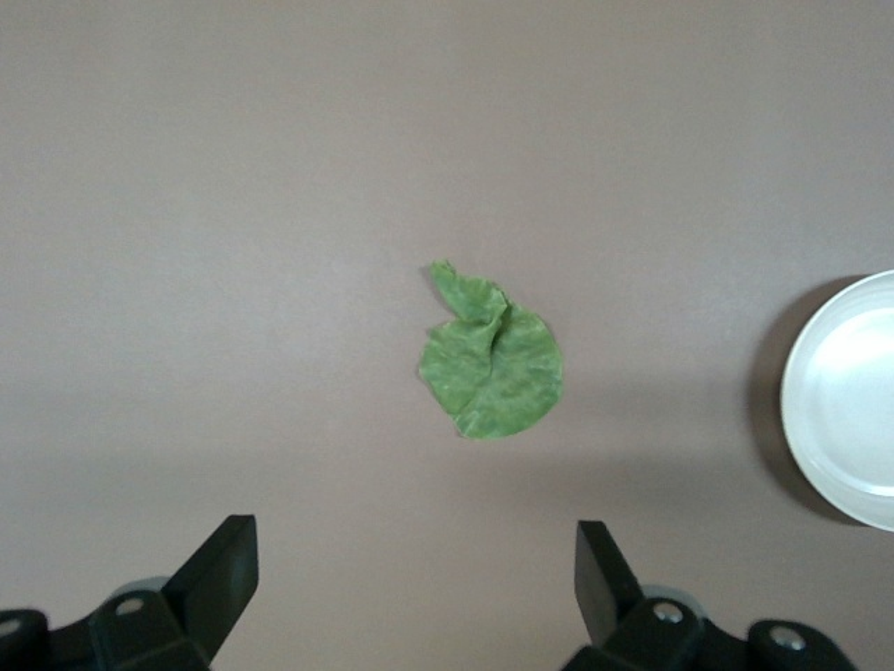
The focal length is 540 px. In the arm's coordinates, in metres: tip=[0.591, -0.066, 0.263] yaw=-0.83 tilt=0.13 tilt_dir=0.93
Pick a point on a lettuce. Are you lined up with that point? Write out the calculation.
Lettuce: pixel (489, 369)
Where the gripper would land: (447, 431)
Gap right in the picture: about 0.034 m
Gap up in the picture: about 0.049 m
Picture right, in the arm's axes = (cos(yaw), sin(yaw)) = (cos(-0.83), sin(-0.83)) = (0.675, -0.738)
Picture up, in the arm's axes = (-sin(yaw), cos(yaw)) = (0.738, 0.675)
Move = gap right * picture right + gap up * picture up = 0.034 * (0.675, -0.738) + 0.049 * (0.738, 0.675) = (0.059, 0.008) m
Goal = tip + move = (0.591, -0.066) + (0.059, 0.008) = (0.650, -0.058) m
Distance to move = sqrt(0.059^2 + 0.008^2) = 0.060 m
Lined up (within 0.02 m)? 0.060 >= 0.02, so no
